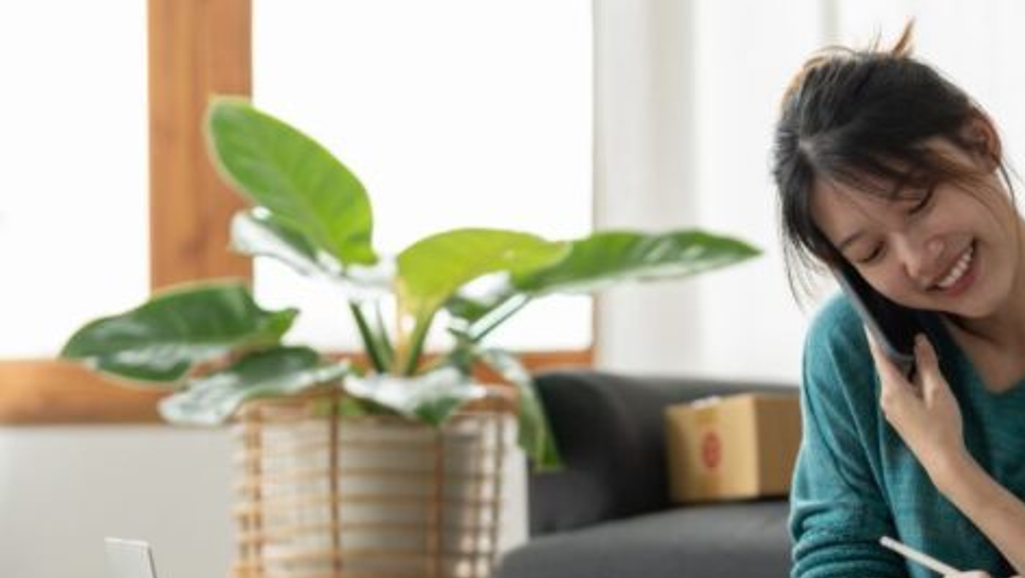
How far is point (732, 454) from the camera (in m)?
3.917
